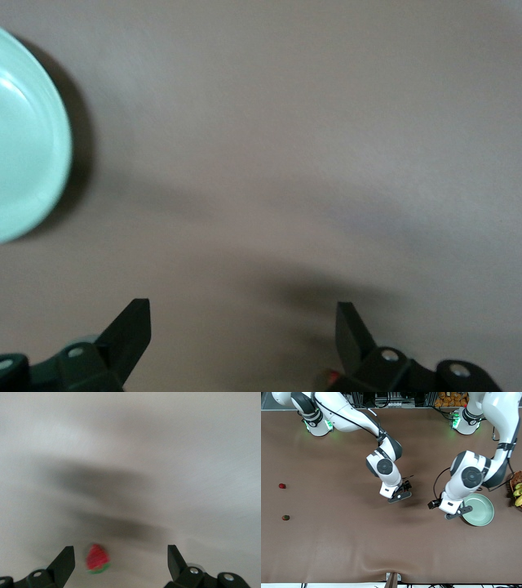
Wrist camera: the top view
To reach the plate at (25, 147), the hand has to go left.
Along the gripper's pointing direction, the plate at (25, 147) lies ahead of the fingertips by 134 mm.
